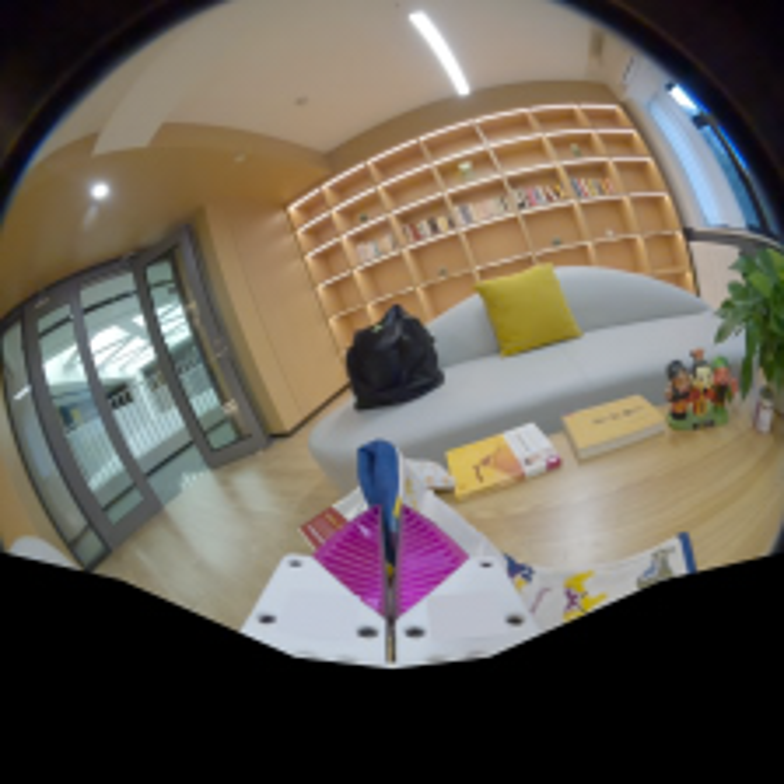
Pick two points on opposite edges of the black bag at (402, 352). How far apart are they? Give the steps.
True size ≈ 34.2 cm
Endpoints: (348, 369), (432, 344)
Apparent size = √((432 - 348)² + (369 - 344)²) = 88 px
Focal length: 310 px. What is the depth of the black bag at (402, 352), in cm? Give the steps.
Distance from the camera = focal length · true size / apparent size = 310 · 34.2 / 88 = 120.5 cm
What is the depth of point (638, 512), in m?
0.30
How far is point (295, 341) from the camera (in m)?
2.72
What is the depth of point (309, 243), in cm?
293.1
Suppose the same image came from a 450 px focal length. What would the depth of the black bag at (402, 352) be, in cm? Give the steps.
Distance from the camera = focal length · true size / apparent size = 450 · 34.2 / 88 = 174.9 cm
